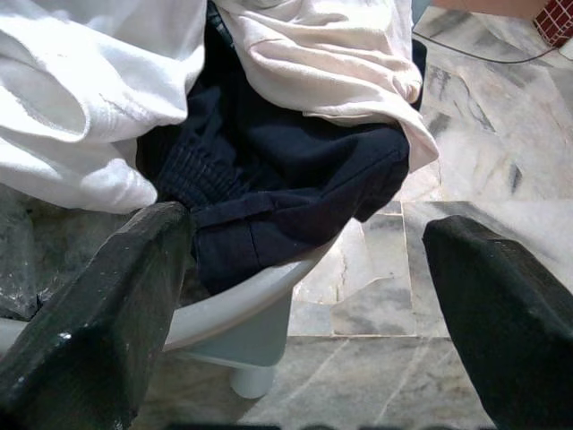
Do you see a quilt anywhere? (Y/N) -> N
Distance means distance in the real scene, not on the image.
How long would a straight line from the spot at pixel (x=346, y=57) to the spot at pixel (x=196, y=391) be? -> 0.688 m or so.
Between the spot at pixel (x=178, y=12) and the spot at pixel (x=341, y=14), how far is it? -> That's roughly 0.100 m.
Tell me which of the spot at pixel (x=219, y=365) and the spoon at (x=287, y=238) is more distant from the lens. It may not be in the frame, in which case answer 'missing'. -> missing
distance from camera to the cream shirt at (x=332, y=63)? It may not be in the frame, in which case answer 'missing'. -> Close to 0.213 m.
